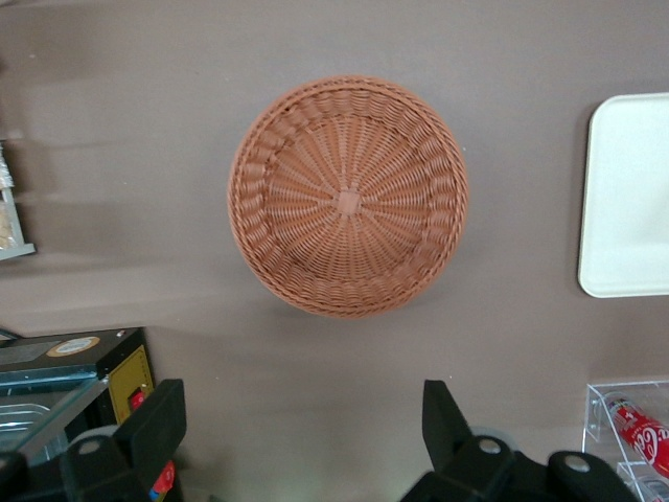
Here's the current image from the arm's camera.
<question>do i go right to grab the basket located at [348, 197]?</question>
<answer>yes</answer>
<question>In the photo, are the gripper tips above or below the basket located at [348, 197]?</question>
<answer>below</answer>
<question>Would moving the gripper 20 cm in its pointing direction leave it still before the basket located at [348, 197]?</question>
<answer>yes</answer>
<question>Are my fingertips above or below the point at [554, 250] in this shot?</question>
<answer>below</answer>
